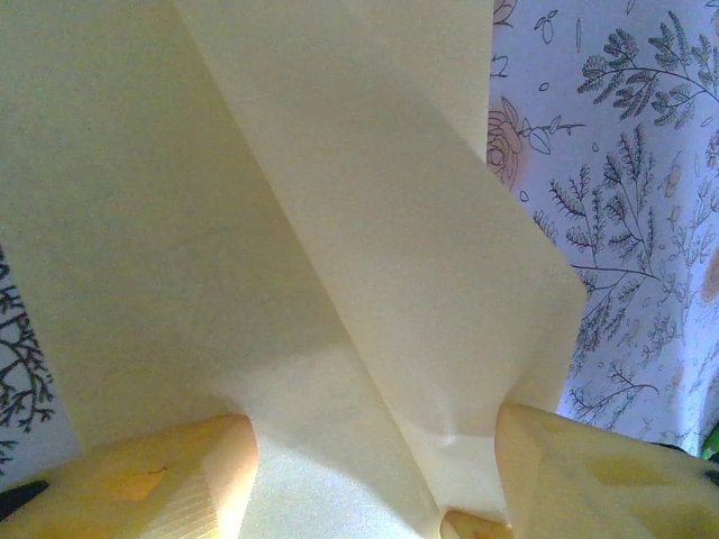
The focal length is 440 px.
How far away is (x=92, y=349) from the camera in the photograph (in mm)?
72

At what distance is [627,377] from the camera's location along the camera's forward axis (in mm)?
213

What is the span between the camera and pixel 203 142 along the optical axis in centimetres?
7.3

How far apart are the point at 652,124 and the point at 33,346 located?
0.194 meters

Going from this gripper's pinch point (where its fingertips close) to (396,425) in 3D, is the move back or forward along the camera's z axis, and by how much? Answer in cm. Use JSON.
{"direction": "forward", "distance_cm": 2.8}

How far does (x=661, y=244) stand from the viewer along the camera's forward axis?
19.3 centimetres

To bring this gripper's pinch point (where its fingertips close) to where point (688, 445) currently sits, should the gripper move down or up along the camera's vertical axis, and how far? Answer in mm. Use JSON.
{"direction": "down", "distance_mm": 94}

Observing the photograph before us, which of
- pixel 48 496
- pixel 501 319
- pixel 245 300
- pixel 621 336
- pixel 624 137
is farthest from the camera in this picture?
pixel 621 336

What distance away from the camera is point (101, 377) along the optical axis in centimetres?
7.3

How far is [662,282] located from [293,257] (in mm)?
196

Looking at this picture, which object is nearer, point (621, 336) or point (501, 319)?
point (501, 319)

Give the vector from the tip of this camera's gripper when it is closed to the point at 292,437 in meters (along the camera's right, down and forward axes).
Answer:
(-0.018, 0.004, 0.007)

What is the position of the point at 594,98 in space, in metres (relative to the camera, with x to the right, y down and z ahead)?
(0.072, -0.053, 0.135)

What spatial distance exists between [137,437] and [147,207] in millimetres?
42

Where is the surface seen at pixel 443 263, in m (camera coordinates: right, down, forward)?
(0.018, -0.002, 0.101)

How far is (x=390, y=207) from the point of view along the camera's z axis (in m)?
0.094

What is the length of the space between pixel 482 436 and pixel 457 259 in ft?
0.166

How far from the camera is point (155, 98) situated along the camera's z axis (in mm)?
67

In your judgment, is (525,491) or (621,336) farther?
(621,336)

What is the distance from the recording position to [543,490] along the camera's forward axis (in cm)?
6.8

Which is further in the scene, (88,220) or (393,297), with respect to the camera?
(393,297)

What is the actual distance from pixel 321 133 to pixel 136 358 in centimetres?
5.3

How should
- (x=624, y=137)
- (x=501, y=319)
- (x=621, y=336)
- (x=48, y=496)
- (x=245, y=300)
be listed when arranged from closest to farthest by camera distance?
(x=48, y=496) → (x=245, y=300) → (x=501, y=319) → (x=624, y=137) → (x=621, y=336)

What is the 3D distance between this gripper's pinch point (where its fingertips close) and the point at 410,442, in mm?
37

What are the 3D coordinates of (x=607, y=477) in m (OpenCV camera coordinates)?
(0.040, 0.034, 0.072)

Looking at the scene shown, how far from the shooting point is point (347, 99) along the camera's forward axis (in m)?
0.084

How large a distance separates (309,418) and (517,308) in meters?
0.056
